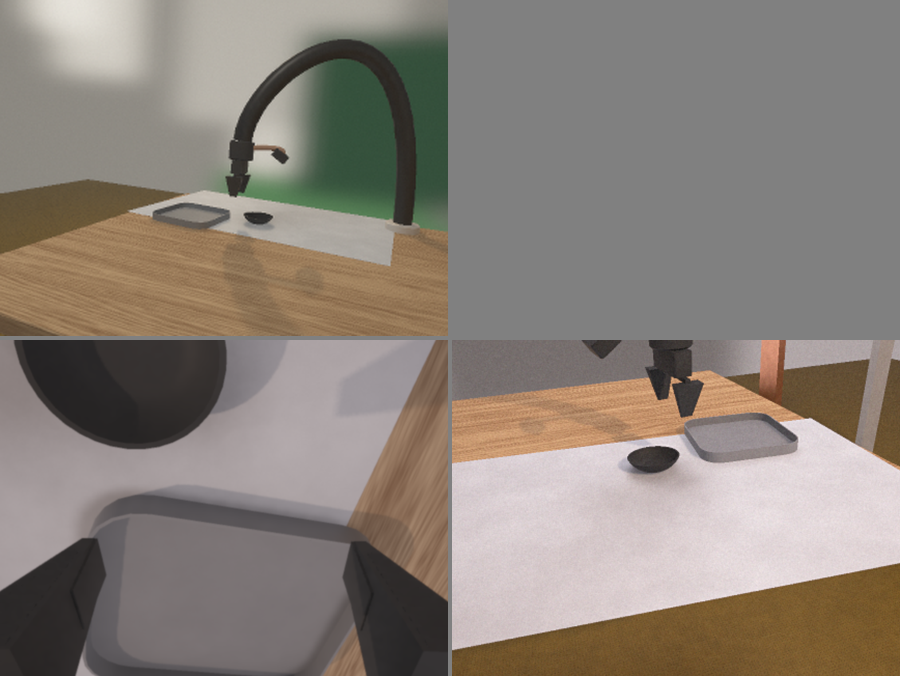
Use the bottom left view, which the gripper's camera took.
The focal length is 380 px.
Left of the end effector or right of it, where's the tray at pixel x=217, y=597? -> left
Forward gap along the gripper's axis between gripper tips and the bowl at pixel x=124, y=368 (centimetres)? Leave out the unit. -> 7.2
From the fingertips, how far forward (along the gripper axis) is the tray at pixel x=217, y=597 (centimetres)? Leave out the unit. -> 7.7
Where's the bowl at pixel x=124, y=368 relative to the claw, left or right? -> left
